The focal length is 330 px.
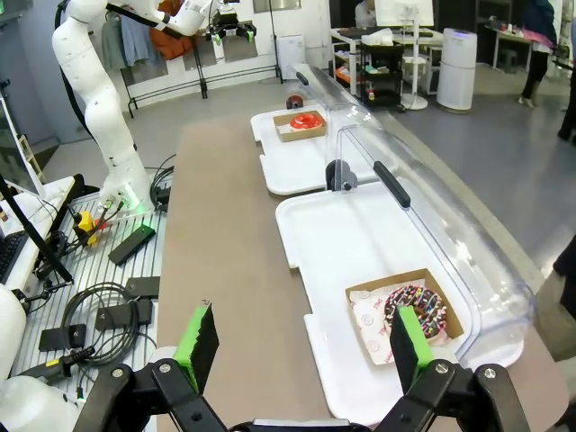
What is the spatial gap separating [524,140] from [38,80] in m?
5.674

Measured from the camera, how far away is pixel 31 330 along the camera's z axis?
25.49 inches

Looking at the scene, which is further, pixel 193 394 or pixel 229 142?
pixel 229 142

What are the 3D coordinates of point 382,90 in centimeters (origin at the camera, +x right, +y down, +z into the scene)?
(98.2, -138.6, 312.2)

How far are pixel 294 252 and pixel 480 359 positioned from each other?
0.347 metres

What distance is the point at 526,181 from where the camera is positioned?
80.60 inches

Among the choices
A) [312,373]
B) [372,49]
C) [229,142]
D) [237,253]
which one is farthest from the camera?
[372,49]

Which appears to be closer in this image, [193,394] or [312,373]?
[193,394]

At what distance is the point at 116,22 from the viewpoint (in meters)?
3.004

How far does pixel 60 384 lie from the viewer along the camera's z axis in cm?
53.6

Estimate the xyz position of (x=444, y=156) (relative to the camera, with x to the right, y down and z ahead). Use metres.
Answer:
(1.241, -0.537, 2.374)

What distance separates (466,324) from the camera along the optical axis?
1.414ft

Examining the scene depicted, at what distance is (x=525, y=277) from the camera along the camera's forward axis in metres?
1.432

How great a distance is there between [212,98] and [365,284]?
3850 mm

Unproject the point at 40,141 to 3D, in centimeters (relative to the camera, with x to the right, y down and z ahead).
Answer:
(-358.3, -117.7, 363.2)

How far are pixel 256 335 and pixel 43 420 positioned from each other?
349 mm

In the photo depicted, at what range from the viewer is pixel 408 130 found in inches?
107.03

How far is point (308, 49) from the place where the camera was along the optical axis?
155.84 inches

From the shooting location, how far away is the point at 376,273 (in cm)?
53.0

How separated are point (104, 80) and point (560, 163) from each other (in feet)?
10.893

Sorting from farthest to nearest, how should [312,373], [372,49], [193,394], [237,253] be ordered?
1. [372,49]
2. [237,253]
3. [312,373]
4. [193,394]

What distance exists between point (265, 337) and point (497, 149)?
2.796 meters

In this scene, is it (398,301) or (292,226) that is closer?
(398,301)
